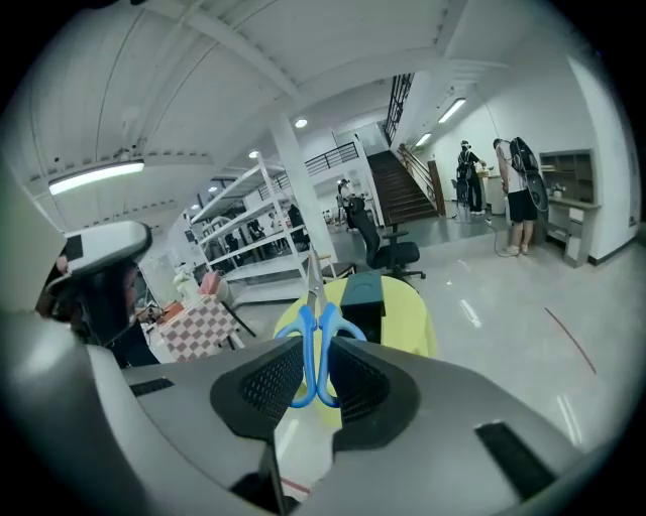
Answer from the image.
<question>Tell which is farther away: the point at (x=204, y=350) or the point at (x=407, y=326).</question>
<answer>point at (x=204, y=350)</answer>
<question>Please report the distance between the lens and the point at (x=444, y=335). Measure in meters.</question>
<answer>0.929</answer>
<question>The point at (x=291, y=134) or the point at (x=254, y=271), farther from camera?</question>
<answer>point at (x=254, y=271)</answer>
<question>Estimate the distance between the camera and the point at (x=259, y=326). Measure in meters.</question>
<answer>1.896</answer>
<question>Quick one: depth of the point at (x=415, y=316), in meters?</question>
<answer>0.418</answer>
